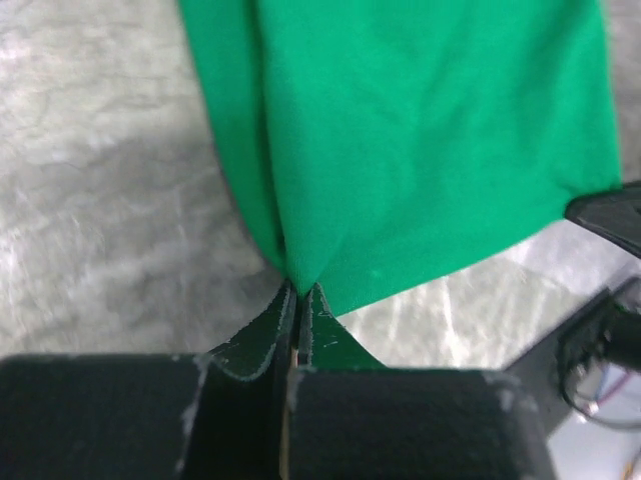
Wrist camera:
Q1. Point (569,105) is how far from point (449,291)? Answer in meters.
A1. Close to 0.134 m.

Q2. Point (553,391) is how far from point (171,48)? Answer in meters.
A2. Close to 0.426 m.

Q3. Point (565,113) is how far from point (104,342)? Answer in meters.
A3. Close to 0.268 m.

